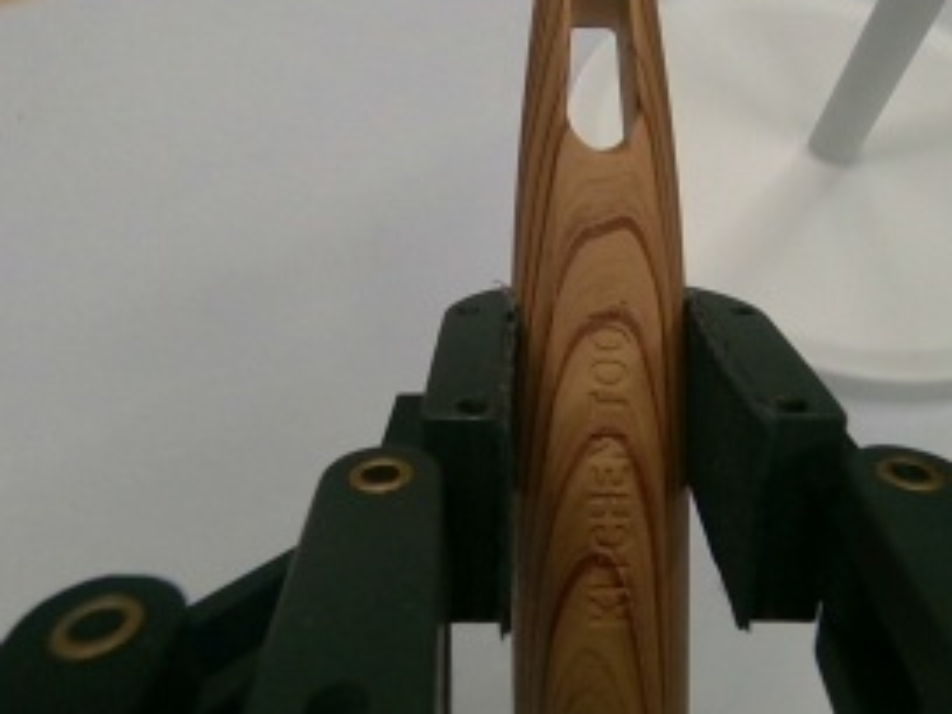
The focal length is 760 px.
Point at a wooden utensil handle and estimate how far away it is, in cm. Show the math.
Position in the image: (596, 250)
Edge pixels: (523, 343), (680, 343)
Size in pixels = 680 − 523 = 157 px
Physical size ≈ 2.0 cm
Distance = focal length × physical size / size in pixels = 760 × 2.0 / 157 = 9.7 cm
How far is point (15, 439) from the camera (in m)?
0.216
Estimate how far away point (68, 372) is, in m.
0.228
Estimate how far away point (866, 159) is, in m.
0.291
